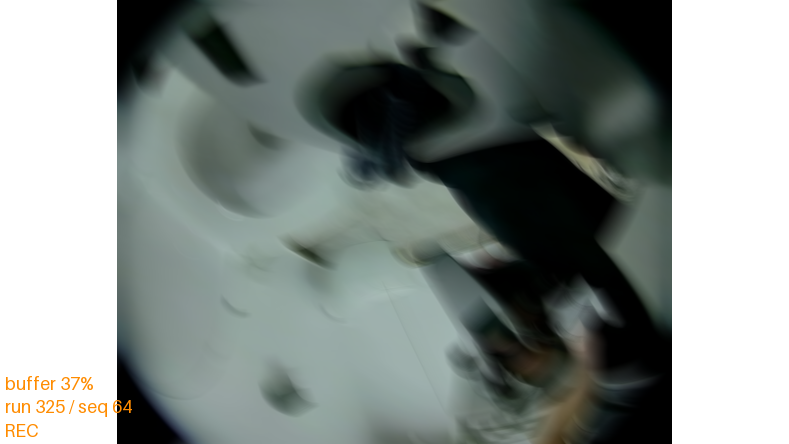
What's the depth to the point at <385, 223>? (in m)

1.00 m.

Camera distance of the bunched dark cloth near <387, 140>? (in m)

0.09 m.

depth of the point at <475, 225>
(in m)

1.45 m.

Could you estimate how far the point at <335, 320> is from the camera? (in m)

0.73 m.

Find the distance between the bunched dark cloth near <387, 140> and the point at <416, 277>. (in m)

1.69 m.

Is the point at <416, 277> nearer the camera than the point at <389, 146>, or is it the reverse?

The point at <389, 146>.

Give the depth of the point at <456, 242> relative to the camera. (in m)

1.70 m.

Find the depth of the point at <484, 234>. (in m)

1.71 m.

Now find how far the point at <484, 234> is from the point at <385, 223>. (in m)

1.61 m.

